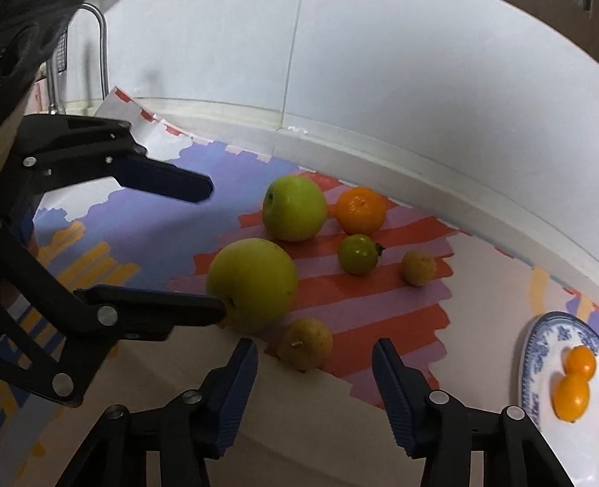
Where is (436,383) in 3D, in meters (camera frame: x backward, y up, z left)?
(-0.132, -0.081, -0.081)

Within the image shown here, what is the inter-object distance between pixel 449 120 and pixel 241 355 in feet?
0.810

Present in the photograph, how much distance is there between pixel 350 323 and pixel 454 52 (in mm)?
238

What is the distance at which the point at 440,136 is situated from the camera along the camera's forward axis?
219mm

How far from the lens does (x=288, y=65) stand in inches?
9.62

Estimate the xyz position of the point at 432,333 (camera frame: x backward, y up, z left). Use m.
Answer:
(-0.160, -0.058, -0.088)

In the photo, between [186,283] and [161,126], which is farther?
[161,126]

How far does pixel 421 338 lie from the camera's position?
156 millimetres

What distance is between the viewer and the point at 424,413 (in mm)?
65

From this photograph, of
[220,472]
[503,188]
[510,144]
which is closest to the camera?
[220,472]

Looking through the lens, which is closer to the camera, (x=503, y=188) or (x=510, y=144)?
(x=510, y=144)

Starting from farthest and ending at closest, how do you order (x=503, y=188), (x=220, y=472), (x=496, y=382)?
(x=503, y=188)
(x=496, y=382)
(x=220, y=472)

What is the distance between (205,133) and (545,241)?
41.4 cm

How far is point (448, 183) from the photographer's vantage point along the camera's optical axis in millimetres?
235

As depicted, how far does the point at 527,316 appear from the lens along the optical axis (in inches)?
6.95

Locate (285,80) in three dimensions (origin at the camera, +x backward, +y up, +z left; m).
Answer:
(-0.256, 0.174, 0.017)

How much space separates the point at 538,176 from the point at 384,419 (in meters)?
0.251

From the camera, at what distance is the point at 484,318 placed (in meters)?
0.172

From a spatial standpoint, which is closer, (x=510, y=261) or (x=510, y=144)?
(x=510, y=144)

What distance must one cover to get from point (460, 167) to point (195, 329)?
0.259 metres

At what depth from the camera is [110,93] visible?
24.9cm

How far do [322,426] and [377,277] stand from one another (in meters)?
0.113

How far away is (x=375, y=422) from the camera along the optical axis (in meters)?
0.114
